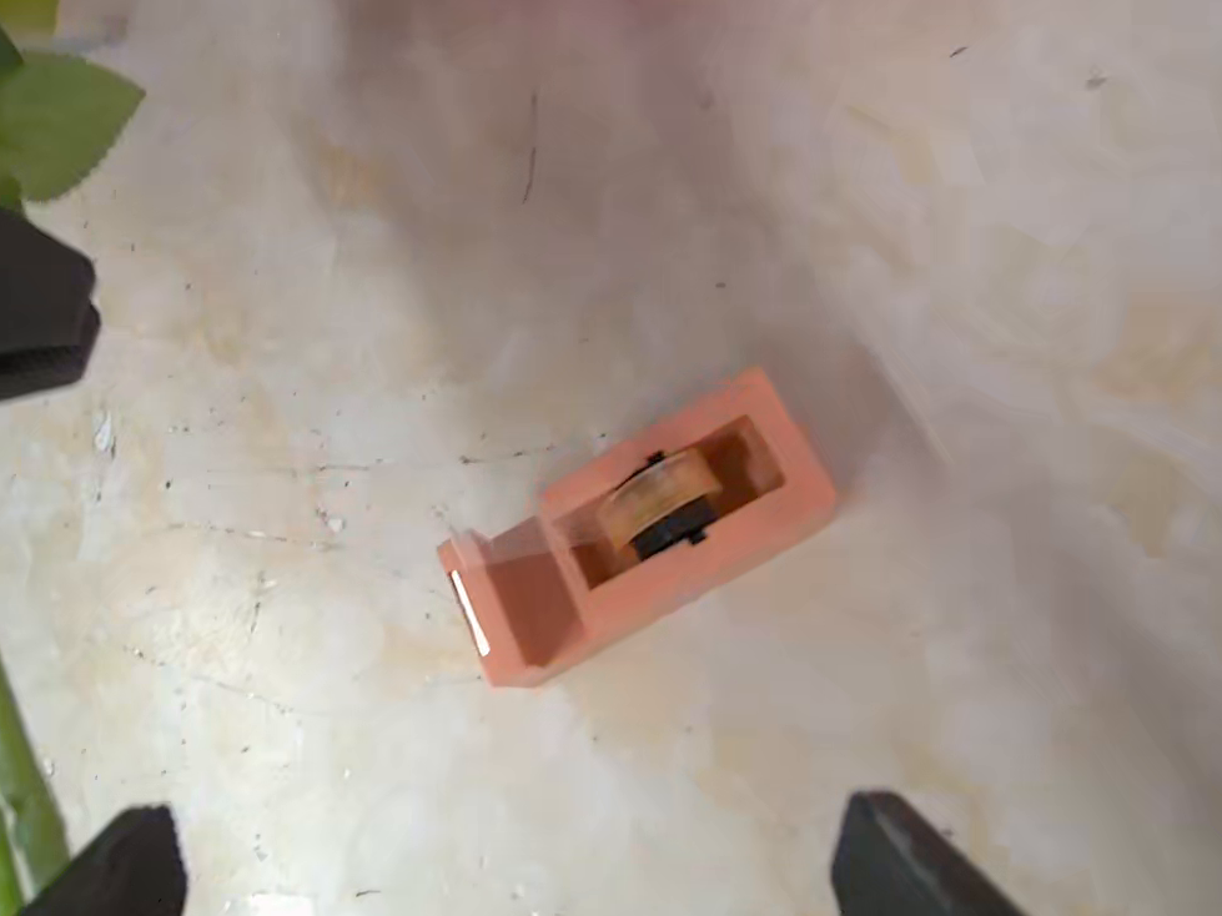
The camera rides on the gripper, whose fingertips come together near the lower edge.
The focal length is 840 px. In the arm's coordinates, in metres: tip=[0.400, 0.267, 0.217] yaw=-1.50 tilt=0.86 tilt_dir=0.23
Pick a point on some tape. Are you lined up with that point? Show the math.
Tape: at (639, 529)
Where the gripper would land, going straight down: (612, 801)
Offset right in the image ≈ 0.015 m
Offset up in the image ≈ 0.072 m
Image right, in the arm's axes = (cos(yaw), sin(yaw)) = (cos(-1.50), sin(-1.50)) = (0.071, -0.997)
Image up, in the arm's axes = (-sin(yaw), cos(yaw)) = (0.997, 0.071)
Move = offset right * image right + offset up * image up = 0.015 * (0.071, -0.997) + 0.072 * (0.997, 0.071) = (0.073, -0.010) m
Target = tip + move = (0.400, 0.267) + (0.073, -0.010) = (0.473, 0.257) m
Length of the move = sqrt(0.073^2 + (-0.010)^2) = 0.074 m
Lined up (within 0.02 m)? 0.074 >= 0.02, so no
